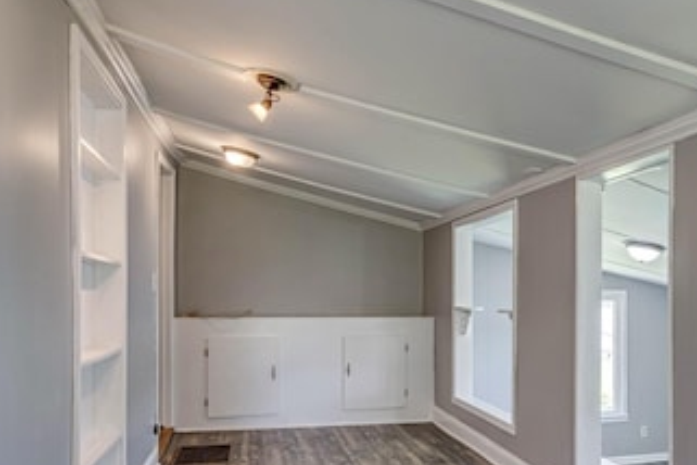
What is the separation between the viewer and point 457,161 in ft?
12.9

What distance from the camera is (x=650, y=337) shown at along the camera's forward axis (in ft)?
21.5

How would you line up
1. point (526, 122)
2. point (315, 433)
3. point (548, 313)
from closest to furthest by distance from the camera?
point (526, 122), point (548, 313), point (315, 433)

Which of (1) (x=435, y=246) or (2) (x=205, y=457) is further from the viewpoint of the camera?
(1) (x=435, y=246)

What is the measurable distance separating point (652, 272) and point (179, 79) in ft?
15.5

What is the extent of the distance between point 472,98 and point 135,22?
146 cm

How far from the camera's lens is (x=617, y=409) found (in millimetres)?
6487

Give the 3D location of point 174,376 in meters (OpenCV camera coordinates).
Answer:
(-1.51, 1.33, 6.16)

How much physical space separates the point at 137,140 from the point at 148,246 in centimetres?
70

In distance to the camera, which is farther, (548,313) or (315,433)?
(315,433)

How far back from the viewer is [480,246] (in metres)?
7.14

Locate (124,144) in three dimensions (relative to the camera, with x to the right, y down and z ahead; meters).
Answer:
(-1.10, -0.43, 3.69)

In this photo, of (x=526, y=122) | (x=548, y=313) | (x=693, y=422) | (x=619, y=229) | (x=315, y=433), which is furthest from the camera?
(x=315, y=433)

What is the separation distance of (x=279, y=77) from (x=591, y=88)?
1467mm

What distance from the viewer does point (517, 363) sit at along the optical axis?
13.9 ft

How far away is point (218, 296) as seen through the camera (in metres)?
6.59

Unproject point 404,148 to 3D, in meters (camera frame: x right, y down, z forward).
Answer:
(0.36, -0.49, 3.90)

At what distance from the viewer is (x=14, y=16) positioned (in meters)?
2.18

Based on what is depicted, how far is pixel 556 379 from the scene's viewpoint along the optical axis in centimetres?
366

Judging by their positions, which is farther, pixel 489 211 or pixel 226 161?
pixel 226 161

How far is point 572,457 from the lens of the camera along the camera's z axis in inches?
134

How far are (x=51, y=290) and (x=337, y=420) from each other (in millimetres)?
4207

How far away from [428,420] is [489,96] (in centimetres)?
432
